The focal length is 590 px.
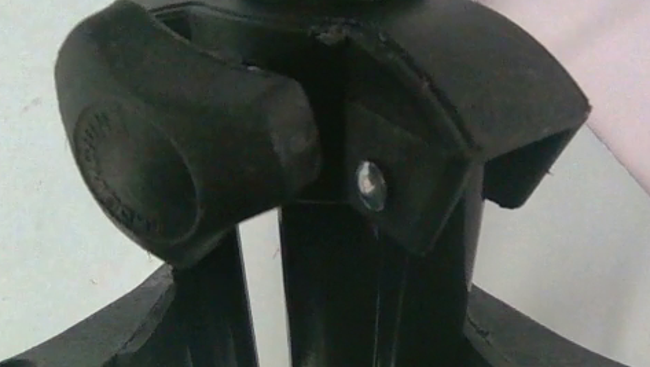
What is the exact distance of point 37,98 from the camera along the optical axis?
0.256 meters

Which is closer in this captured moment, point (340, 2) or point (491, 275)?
point (340, 2)

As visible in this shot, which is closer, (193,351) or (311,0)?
(311,0)

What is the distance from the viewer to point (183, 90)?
0.064 meters

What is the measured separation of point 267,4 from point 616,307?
0.432m

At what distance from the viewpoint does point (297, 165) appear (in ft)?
0.217

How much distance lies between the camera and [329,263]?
0.298ft

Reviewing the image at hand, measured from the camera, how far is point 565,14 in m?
0.393

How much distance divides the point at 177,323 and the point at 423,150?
0.177 ft

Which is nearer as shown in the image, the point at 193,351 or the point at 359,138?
the point at 359,138

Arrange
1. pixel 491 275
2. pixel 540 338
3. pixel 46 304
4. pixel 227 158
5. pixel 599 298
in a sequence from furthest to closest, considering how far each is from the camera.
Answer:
pixel 599 298, pixel 491 275, pixel 46 304, pixel 540 338, pixel 227 158

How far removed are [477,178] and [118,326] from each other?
2.23 inches

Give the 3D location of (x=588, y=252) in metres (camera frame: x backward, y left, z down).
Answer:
(-0.428, -0.189, 0.049)

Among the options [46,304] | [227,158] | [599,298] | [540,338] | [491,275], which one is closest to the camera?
[227,158]

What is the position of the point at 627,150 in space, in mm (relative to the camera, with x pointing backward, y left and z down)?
(-458, -233, -25)

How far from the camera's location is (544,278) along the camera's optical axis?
0.400 metres

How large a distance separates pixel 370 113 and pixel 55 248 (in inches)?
8.56

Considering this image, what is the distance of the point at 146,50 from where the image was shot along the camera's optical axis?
67mm

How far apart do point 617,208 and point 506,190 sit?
42.6cm

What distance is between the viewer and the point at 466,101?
6.5 centimetres

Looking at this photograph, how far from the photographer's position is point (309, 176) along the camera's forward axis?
68 millimetres

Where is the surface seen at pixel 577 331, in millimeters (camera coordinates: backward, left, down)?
(-407, -173, 101)

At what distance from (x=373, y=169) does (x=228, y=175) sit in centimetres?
1.8
